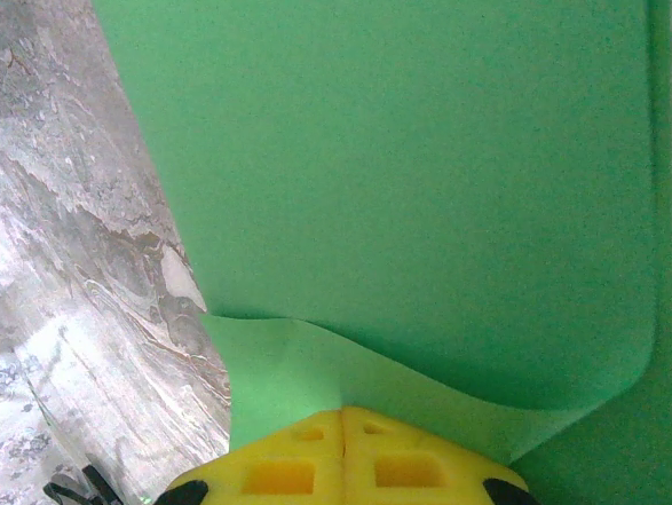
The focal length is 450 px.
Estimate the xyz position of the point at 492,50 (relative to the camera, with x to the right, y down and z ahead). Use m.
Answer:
(0.017, -0.021, 0.047)

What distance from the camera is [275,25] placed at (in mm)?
67

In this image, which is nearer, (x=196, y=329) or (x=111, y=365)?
(x=196, y=329)

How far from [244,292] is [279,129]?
43 mm

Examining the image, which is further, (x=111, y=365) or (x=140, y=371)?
(x=111, y=365)

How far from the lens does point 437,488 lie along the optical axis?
6.1cm

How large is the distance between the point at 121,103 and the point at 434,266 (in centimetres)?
9.0

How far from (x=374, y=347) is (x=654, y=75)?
55mm

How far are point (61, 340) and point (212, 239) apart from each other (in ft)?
0.854

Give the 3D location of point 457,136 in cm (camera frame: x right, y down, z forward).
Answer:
(1.4, -1.4, 5.3)

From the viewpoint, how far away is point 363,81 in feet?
0.196

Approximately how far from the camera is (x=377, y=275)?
0.233ft

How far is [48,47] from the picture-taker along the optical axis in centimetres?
12.8

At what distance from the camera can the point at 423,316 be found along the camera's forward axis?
67 millimetres

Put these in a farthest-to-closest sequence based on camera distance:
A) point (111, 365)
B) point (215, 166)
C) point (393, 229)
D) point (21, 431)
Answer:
point (21, 431), point (111, 365), point (215, 166), point (393, 229)

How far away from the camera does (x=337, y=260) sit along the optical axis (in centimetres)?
7.6

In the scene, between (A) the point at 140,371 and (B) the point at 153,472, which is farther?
(B) the point at 153,472

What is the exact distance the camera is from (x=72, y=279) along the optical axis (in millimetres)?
212

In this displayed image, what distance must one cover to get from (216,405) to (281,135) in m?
0.103

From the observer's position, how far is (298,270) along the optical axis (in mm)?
85

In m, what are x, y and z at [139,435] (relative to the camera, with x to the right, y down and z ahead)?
(-0.109, 0.102, 0.245)

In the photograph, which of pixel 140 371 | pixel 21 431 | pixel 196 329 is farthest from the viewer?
pixel 21 431

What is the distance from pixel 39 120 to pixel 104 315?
8.3 centimetres
